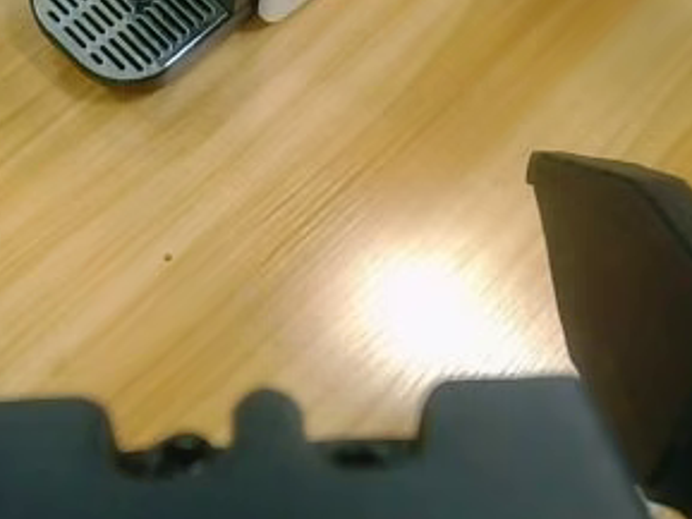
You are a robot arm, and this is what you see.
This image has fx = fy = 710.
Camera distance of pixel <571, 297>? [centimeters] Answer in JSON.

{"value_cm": 12}

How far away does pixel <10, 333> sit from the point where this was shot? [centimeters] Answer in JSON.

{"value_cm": 32}

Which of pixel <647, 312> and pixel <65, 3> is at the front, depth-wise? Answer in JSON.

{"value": "pixel <647, 312>"}

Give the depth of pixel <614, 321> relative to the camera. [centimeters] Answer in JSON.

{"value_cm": 10}

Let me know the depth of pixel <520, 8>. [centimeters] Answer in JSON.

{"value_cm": 43}

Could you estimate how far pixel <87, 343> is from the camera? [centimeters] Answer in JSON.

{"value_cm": 32}

